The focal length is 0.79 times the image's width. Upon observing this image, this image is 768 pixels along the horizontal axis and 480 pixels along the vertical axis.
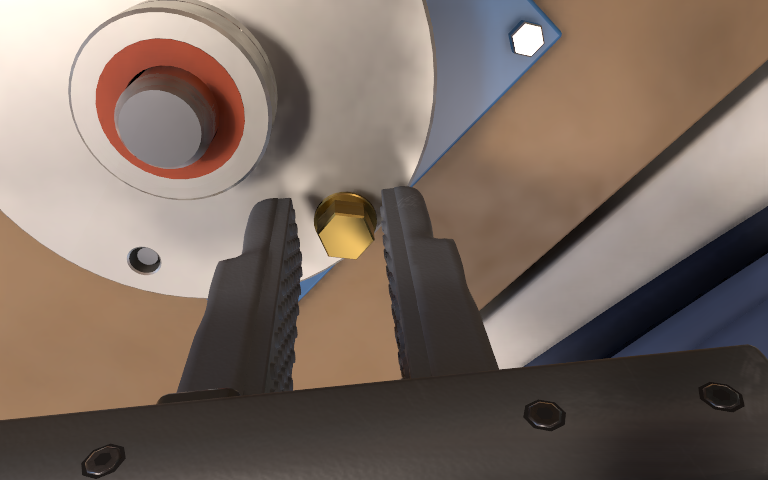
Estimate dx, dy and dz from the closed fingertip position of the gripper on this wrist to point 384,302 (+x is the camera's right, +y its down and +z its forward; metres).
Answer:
(0.012, 0.029, 0.083)

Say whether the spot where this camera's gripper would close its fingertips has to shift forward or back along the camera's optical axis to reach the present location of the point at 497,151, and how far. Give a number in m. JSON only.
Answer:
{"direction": "forward", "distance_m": 0.054}

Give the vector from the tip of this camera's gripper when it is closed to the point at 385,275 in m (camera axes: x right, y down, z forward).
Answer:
(0.012, 0.018, 0.076)

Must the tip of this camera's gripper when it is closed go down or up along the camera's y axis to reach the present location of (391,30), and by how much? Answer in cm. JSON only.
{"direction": "up", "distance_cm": 4.6}

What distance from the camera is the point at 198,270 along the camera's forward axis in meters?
0.175

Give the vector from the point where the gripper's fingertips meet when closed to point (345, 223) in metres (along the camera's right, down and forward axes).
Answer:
(0.002, 0.000, -0.008)

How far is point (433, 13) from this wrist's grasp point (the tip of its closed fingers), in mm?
72

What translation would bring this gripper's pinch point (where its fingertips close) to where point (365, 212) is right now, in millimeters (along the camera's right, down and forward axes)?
(7, -3, -3)

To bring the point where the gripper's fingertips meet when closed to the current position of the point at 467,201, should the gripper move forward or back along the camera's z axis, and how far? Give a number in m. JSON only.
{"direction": "forward", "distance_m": 0.063}

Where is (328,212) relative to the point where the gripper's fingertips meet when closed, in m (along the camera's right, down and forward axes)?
(-0.003, -0.003, -0.004)

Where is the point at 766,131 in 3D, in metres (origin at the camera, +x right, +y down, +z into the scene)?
(0.138, -0.039, 0.221)

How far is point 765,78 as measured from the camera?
0.213 metres

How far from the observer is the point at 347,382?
0.871 ft

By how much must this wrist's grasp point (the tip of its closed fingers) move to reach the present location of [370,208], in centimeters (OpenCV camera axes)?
(0.8, -0.5, 0.0)

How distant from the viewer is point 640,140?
219mm

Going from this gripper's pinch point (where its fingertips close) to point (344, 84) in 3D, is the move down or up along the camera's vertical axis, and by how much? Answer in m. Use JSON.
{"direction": "up", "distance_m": 0.035}

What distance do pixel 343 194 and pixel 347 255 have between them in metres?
0.016

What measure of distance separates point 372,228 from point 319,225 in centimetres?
1.4

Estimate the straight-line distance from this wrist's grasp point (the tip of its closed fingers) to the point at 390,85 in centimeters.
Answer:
3.9

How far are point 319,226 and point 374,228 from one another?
0.053ft
